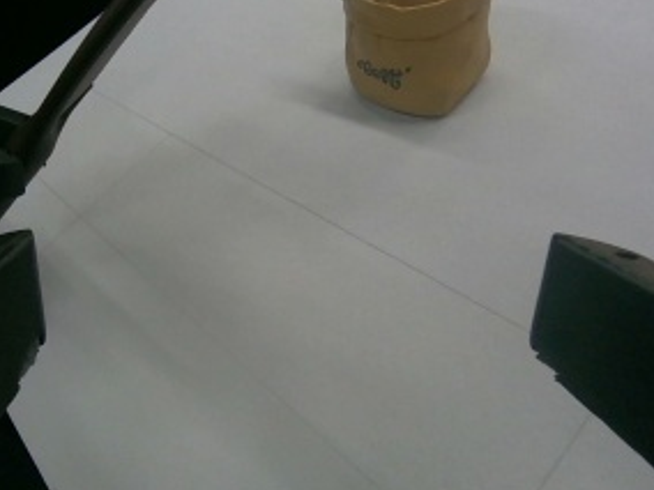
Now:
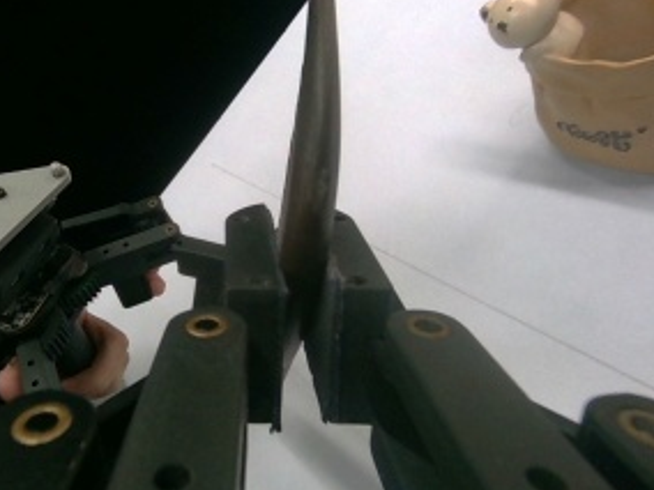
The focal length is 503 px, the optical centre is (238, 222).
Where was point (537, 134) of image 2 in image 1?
[345, 79]
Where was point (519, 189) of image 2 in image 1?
[323, 117]
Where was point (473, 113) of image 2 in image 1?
[302, 60]
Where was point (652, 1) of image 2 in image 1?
out of view
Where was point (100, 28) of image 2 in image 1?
out of view
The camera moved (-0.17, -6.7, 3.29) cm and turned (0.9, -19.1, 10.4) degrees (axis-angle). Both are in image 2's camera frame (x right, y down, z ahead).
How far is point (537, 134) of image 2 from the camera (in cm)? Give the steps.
In image 1: (345, 79)
Lens distortion: small
Without the rotation = (345, 79) rotated by (-0.9, 19.1, -10.4) degrees = (507, 34)
Parallax in y = 34 - 134 = -100 px
Pixels from centre = 34 - 222 = -188 px
Depth = (focal length · move down - pixels from centre · move ahead) / parallax = (503 · (-6.7) - (-188) · 3.29) / (-100) = (-3370.1 - (-618.52)) / (-100) = -2751.58 / (-100) = 27.5 cm
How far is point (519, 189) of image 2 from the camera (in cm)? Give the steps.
In image 1: (323, 117)
Lens distortion: small
Without the rotation = (323, 117) rotated by (-0.9, 19.1, -10.4) degrees = (488, 82)
Parallax in y = 82 - 189 = -107 px
Pixels from centre = 82 - 222 = -140 px
Depth = (focal length · move down - pixels from centre · move ahead) / parallax = (503 · (-6.7) - (-140) · 3.29) / (-107) = (-3370.1 - (-460.6)) / (-107) = -2909.5 / (-107) = 27.2 cm
